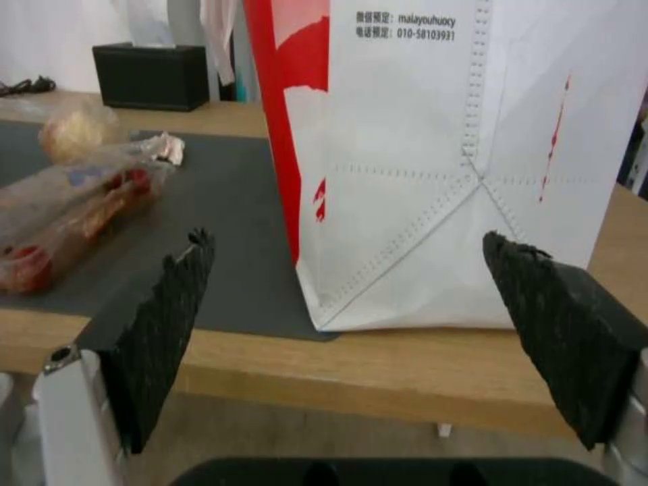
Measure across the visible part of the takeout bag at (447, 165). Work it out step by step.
Actual size ≈ 23.4 cm
Edge pixels: (275, 165), (618, 165)
Apparent size = 618 - 275 = 343 px
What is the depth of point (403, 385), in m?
0.222
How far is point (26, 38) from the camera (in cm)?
86.0
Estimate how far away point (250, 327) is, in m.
0.254
